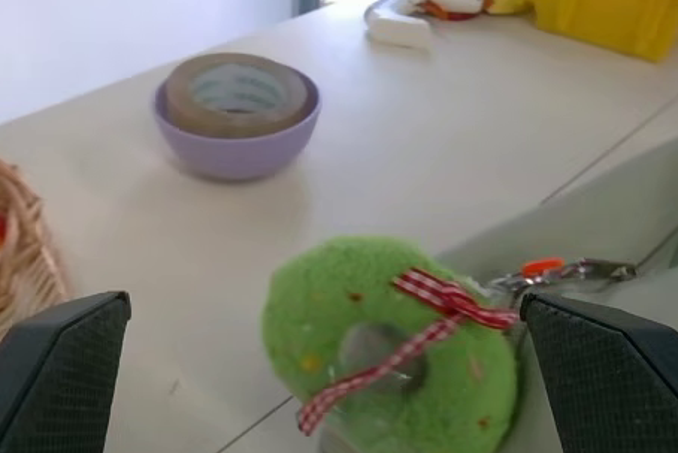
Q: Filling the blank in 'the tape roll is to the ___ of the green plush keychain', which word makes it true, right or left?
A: Left.
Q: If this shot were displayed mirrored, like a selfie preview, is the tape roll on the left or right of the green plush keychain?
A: Right.
